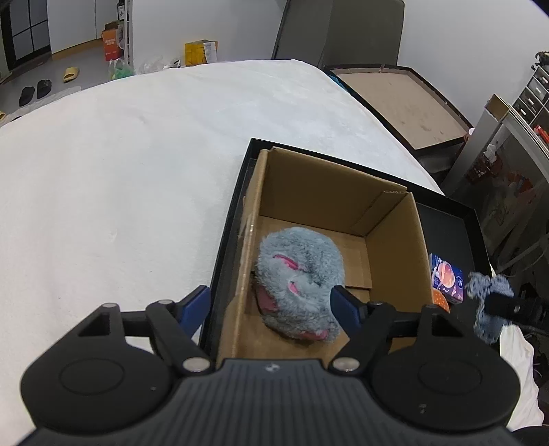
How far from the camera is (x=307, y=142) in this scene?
0.40 metres

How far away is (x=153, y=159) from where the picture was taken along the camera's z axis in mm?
317

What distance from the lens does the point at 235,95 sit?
44.0cm

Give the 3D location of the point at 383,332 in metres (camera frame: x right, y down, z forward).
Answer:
(0.037, 0.034, 0.075)

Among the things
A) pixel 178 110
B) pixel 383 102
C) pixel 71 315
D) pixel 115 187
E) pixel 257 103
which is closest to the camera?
pixel 71 315

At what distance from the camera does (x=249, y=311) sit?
0.22 metres

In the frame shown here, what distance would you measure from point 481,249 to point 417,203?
0.489ft

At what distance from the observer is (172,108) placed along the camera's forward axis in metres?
0.39

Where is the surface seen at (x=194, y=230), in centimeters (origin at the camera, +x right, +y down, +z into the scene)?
(-8.6, 0.1, 27.2)

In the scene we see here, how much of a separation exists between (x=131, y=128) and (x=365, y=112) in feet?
1.53

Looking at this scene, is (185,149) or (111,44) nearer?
(185,149)

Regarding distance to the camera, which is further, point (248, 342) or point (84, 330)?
point (248, 342)

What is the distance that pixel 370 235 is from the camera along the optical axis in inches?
10.97

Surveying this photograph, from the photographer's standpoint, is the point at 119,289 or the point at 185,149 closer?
the point at 119,289

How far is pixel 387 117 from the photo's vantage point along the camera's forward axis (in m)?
0.55

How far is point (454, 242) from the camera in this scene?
348mm

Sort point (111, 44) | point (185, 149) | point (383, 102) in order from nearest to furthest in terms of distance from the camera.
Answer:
point (185, 149), point (383, 102), point (111, 44)

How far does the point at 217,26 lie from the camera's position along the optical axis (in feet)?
3.56

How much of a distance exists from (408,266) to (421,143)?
0.45m

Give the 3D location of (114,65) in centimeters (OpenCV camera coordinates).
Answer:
(-80.1, -83.3, 90.6)

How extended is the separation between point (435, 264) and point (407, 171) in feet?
0.67

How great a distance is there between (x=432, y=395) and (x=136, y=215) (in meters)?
0.30

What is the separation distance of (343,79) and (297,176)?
0.54 m
